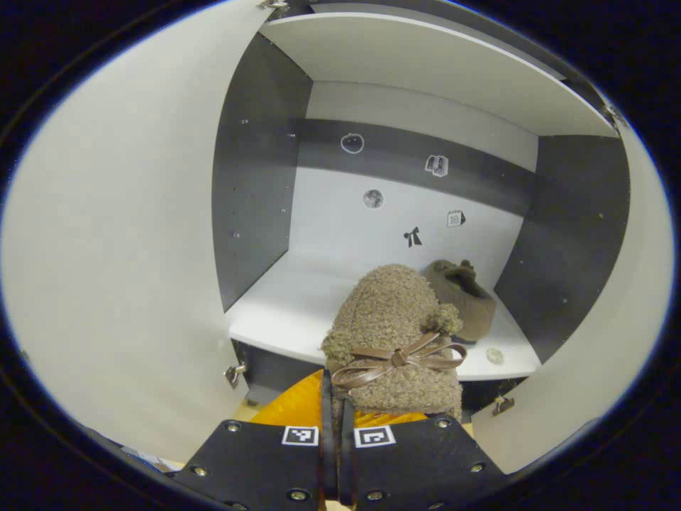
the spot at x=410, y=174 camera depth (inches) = 15.7
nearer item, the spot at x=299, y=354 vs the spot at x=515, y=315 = spot at x=299, y=354
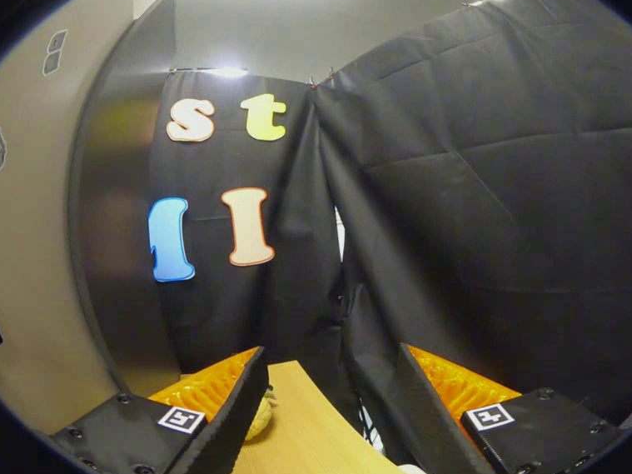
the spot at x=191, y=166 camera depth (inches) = 33.7
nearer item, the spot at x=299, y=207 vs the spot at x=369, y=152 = spot at x=369, y=152
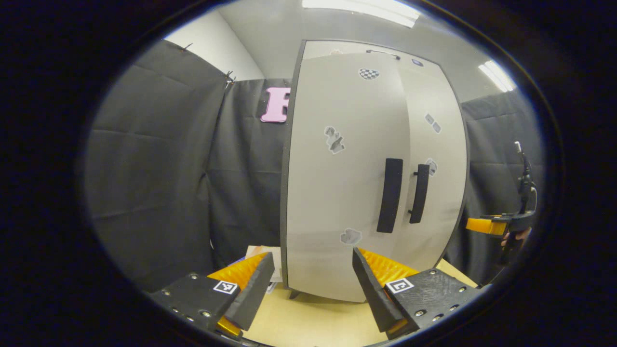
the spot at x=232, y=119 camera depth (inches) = 37.4
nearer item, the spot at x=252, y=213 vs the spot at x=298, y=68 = spot at x=298, y=68
